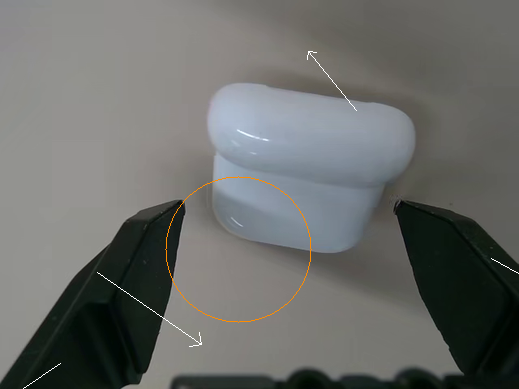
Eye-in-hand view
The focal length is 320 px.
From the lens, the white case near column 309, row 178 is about 0.084 metres away.
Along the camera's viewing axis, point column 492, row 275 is 0.063 metres out.
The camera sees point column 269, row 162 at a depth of 0.081 metres.
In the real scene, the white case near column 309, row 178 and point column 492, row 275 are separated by 0.045 metres, point to point.
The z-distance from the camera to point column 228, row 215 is 0.097 metres.
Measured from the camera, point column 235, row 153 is 0.083 metres away.
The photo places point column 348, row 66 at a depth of 0.088 metres.
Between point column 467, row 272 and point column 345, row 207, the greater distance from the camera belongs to point column 345, row 207.
